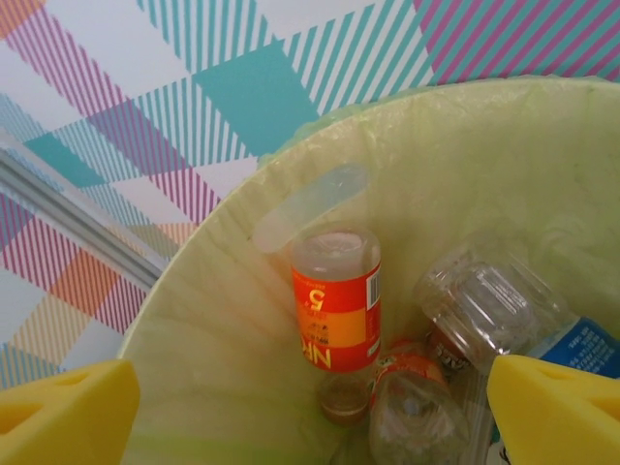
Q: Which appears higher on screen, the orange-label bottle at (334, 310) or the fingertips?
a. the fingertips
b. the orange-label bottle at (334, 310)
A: b
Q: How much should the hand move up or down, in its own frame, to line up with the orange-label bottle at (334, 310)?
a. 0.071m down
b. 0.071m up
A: a
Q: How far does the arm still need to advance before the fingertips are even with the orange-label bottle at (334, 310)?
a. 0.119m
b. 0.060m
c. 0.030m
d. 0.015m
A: a
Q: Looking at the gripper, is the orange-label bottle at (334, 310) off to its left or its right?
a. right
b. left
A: a
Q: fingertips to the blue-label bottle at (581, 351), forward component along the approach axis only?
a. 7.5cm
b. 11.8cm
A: a
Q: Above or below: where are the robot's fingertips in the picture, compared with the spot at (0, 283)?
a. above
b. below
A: b
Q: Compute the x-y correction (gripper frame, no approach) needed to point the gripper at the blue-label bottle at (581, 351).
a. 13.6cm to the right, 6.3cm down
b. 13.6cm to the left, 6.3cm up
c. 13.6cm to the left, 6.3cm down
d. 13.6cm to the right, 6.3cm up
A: a
